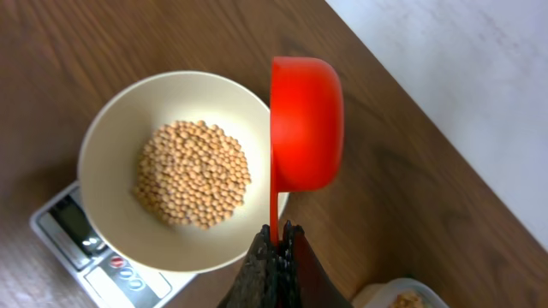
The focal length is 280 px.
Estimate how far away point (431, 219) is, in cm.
38.7
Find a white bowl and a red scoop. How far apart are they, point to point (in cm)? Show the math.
White bowl: pixel (177, 95), depth ≈ 26.3 cm
Red scoop: pixel (306, 110), depth ≈ 10.2 cm
Difference across the image ≈ 10.9 cm
Depth difference = 26.3 − 10.2 = 16.1 cm
Total distance = √(difference across the image² + depth difference²) = √(10.9² + 16.1²) = 19.4 cm
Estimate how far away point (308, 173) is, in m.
0.106
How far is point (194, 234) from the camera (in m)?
0.270
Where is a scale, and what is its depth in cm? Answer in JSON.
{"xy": [122, 283], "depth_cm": 27.2}
